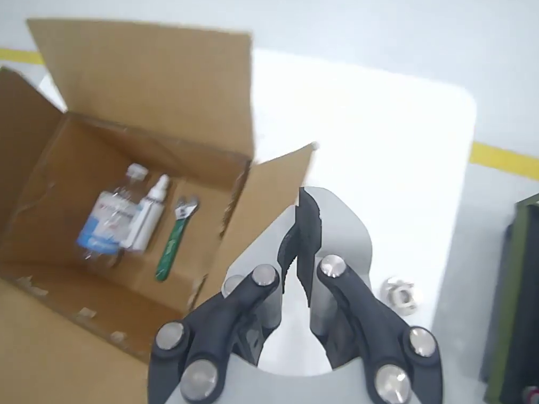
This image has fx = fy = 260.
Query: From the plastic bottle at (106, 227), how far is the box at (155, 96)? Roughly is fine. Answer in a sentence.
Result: Measured in 3D, the distance from the plastic bottle at (106, 227) to the box at (155, 96) is 25cm.
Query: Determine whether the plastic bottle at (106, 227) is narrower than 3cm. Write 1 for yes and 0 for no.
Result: 0
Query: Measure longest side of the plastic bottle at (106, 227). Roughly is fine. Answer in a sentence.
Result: The object referred to as the plastic bottle at (106, 227) is roughly 19cm long.
